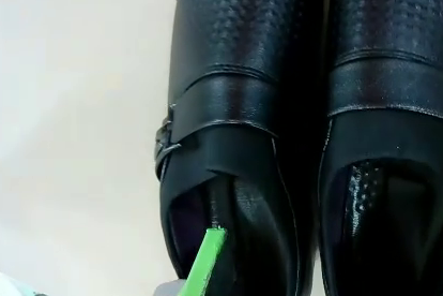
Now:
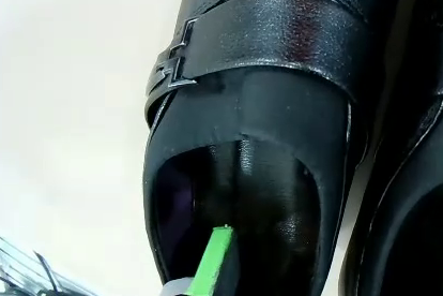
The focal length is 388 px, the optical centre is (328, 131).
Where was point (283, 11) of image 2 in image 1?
[221, 88]
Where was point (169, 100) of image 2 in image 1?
[167, 160]
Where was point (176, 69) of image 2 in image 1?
[167, 139]
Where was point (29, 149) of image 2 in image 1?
[76, 226]
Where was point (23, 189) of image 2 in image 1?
[75, 261]
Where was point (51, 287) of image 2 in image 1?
out of view
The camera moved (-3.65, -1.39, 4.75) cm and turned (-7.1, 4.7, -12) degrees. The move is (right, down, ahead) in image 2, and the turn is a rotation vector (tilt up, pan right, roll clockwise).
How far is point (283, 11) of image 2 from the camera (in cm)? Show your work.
Same point in image 1: (221, 88)
Lens distortion: too large to triangulate
Depth ≈ 10.1 cm
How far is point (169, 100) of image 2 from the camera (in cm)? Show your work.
Same point in image 1: (167, 160)
Lens distortion: too large to triangulate
Depth ≈ 10.8 cm
